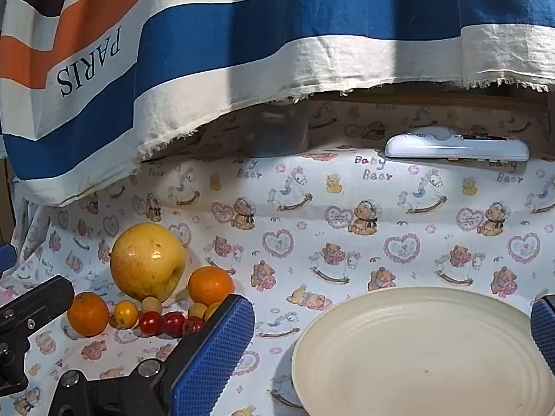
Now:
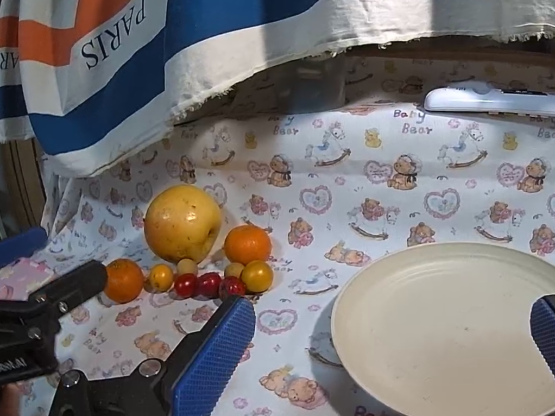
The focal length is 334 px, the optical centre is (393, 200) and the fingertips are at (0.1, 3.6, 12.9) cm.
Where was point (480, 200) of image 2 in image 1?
[440, 244]
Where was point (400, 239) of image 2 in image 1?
[361, 284]
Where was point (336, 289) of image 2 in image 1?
[297, 332]
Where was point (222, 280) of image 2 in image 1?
[186, 319]
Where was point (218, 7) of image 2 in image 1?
[187, 46]
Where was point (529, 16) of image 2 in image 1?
[490, 62]
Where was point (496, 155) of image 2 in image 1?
[455, 200]
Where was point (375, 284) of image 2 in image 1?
[336, 327]
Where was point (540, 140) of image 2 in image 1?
[500, 184]
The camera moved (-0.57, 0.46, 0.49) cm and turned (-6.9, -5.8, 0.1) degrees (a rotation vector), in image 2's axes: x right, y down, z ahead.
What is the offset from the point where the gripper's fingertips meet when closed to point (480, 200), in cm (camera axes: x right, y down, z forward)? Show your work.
In image 1: (440, 244)
Lens distortion: small
With the camera's turn undone = (440, 244) rotated by (6.9, 5.8, -0.1) degrees = (475, 204)
Parallax in x = 475 − 480 = -5 px, too small to triangulate
Depth by eye ≈ 33.0 cm
Right of the camera ≈ 8.8 cm
Down from the camera ≈ 0.0 cm
From the fingertips = (right, down, depth) − fingertips = (8.8, 0.0, 33.0) − (0.1, 3.6, 12.9) = (8.7, -3.6, 20.1) cm
Between the fingers? no
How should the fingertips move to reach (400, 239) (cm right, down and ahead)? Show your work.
In image 1: (361, 284)
Lens distortion: small
With the camera's turn undone = (361, 284) rotated by (6.9, 5.8, -0.1) degrees = (395, 242)
Parallax in x = 395 − 400 = -5 px, too small to triangulate
Depth by eye ≈ 35.0 cm
Right of the camera = (x − centre x) × depth / focal length = (400 − 393) × 35.0 / 334 = 0.7 cm
Down from the camera = (y − centre y) × depth / focal length = (239 − 200) × 35.0 / 334 = 4.1 cm
From the fingertips = (right, down, depth) − fingertips = (0.7, 4.1, 35.0) − (0.1, 3.6, 12.9) = (0.6, 0.5, 22.1) cm
Between the fingers? no
